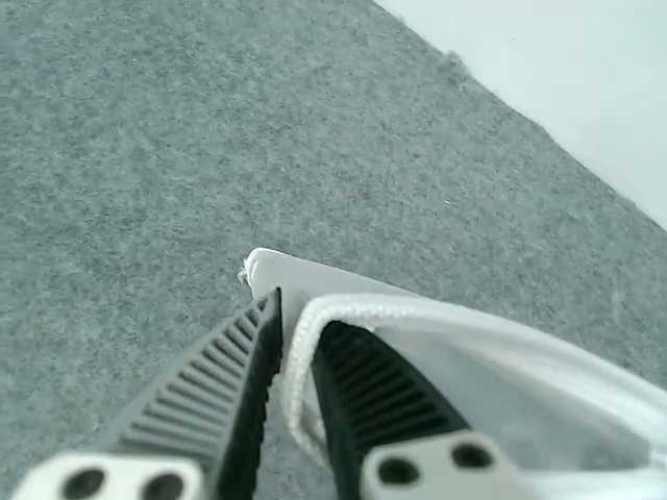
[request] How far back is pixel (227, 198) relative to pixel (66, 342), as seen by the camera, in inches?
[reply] Around 2.5 inches
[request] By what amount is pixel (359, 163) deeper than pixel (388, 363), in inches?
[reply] Around 10.2 inches
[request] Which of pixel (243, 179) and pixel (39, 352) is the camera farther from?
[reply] Pixel (243, 179)
